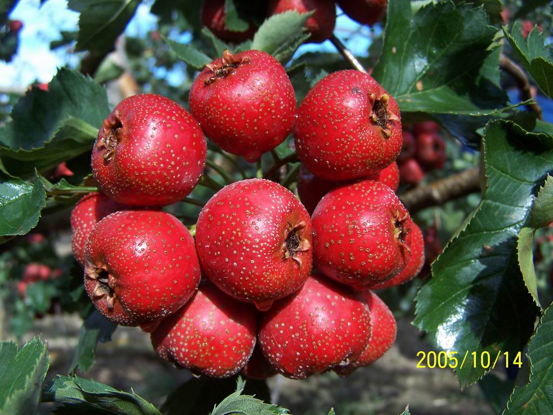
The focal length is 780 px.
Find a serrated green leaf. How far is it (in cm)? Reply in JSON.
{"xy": [489, 257], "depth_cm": 17.6}
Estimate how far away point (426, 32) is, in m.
0.20
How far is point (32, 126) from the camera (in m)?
0.21
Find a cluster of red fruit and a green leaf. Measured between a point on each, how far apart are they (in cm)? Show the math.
Cluster of red fruit: pixel (251, 225), depth ≈ 15.3 cm
Green leaf: pixel (527, 261), depth ≈ 16.8 cm
Difference in the image plane ≈ 6.0 cm
Depth difference = 16.8 - 15.3 = 1.5 cm
Distance = √(difference in the image plane² + depth difference²) = √(6.0² + 1.5²) = 6.2 cm
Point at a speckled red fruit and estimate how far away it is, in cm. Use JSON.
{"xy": [255, 242], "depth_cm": 15.2}
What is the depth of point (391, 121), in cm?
16.5
